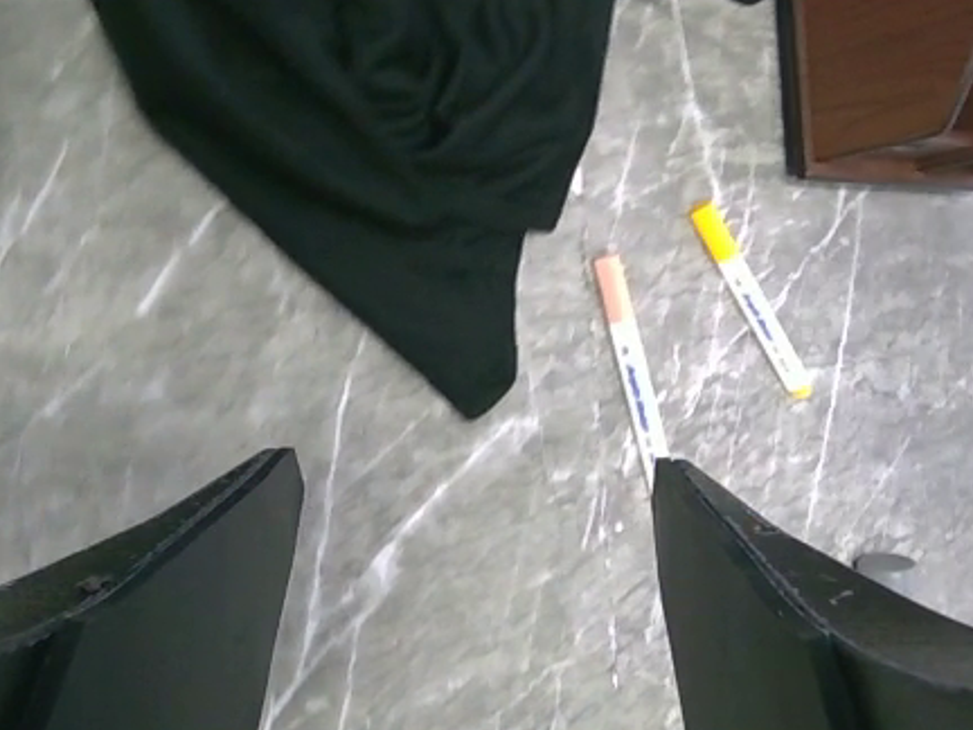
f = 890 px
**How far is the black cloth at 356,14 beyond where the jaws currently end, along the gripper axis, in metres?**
0.201 metres or so.

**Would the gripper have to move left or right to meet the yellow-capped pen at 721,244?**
Right for the yellow-capped pen at 721,244.

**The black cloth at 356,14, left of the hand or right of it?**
Easy: left.

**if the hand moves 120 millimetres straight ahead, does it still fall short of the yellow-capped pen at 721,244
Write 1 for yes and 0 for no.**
1

